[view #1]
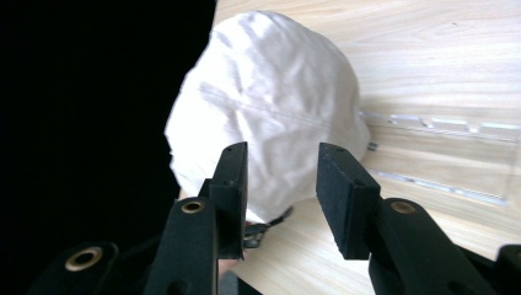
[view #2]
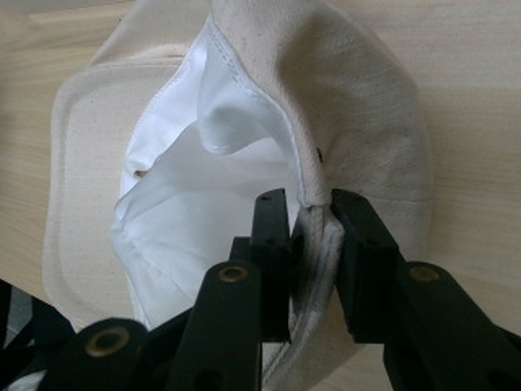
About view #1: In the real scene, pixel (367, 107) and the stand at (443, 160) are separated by eleven centimetres, point to point.
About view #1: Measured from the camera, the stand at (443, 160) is thirty-one centimetres away.
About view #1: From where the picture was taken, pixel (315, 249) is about forty centimetres away.
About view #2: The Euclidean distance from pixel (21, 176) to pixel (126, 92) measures sixteen centimetres.
